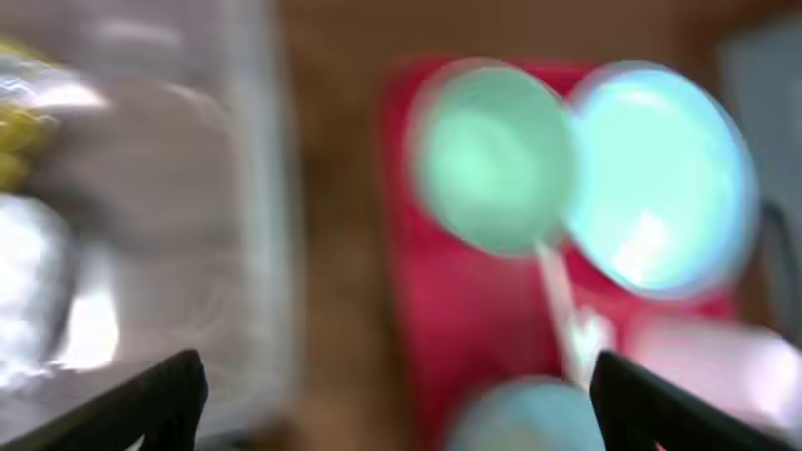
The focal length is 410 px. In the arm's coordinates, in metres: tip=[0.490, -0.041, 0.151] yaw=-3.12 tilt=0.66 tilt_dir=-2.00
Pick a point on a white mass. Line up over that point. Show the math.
White mass: at (30, 282)
Where the gripper would land: (314, 312)
Gap right in the image ≈ -0.131 m
Gap up in the image ≈ 0.018 m
Image right, in the arm's axes = (cos(yaw), sin(yaw)) = (cos(-3.12), sin(-3.12)) = (-1.000, -0.022)
Image up, in the arm's axes = (-sin(yaw), cos(yaw)) = (0.022, -1.000)
Move = gap right · image right + gap up · image up = -0.131 · (-1.000, -0.022) + 0.018 · (0.022, -1.000) = (0.131, -0.015) m
New position = tip + move = (0.490, -0.041) + (0.131, -0.015) = (0.621, -0.056) m
Length of the move = √(0.131² + (-0.015)²) = 0.132 m
Already lined up (within 0.02 m)? 0.132 ≥ 0.02, so no
